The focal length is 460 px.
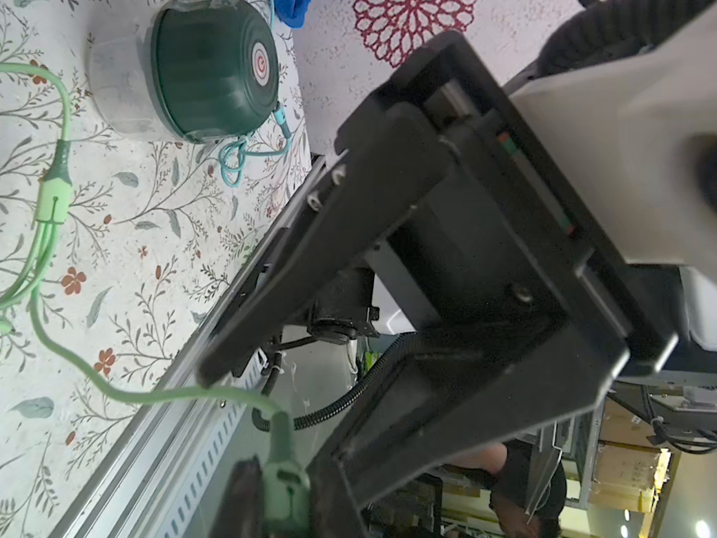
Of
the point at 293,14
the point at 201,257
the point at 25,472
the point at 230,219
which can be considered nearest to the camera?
the point at 25,472

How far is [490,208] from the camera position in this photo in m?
0.122

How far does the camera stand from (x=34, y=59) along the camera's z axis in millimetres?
233

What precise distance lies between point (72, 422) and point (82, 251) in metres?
0.101

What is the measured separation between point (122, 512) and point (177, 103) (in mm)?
271

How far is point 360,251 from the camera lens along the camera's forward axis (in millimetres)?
123

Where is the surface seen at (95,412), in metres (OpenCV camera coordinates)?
(-0.176, 0.089, 0.298)

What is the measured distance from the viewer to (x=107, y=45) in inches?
10.43

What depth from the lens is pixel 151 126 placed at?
0.915 ft

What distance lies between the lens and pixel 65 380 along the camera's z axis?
0.899 ft

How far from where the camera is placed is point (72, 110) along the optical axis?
0.261 meters

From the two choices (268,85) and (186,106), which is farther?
(268,85)

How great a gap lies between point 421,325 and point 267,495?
9.7cm

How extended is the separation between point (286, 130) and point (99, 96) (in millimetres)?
320

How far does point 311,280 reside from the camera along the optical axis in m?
0.125

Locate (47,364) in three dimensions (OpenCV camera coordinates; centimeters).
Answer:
(-18.5, 5.3, 25.9)

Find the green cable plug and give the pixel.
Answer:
[285,496]

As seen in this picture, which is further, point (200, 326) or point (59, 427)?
point (200, 326)
